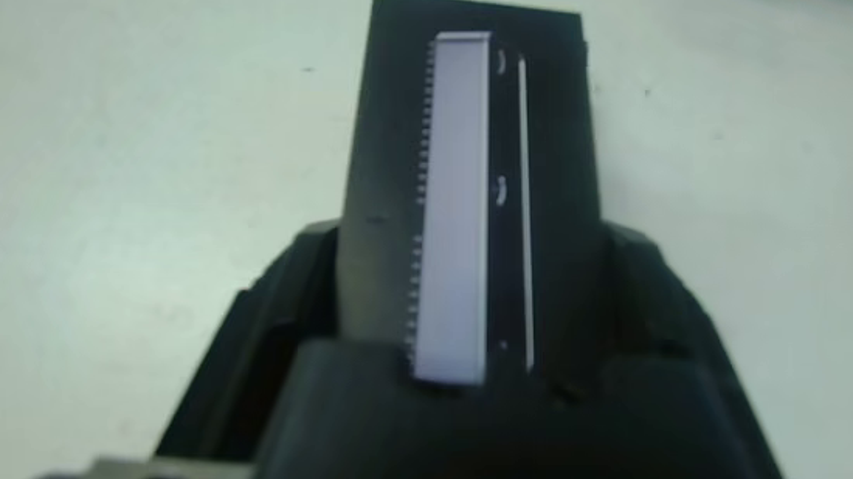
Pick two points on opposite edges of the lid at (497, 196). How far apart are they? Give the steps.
True span ≈ 5.5 cm
Edges: (348, 185), (597, 204)
Apparent span = √((597 - 348)² + (204 - 185)²) = 250 px
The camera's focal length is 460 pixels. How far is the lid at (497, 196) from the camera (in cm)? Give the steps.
Depth = focal length · true span / apparent span = 460 · 5.5 / 250 = 10.1 cm
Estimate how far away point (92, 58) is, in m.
0.148
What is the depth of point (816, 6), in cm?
21.0
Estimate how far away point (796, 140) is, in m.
0.177
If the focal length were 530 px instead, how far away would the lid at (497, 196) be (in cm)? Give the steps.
Depth = focal length · true span / apparent span = 530 · 5.5 / 250 = 11.7 cm
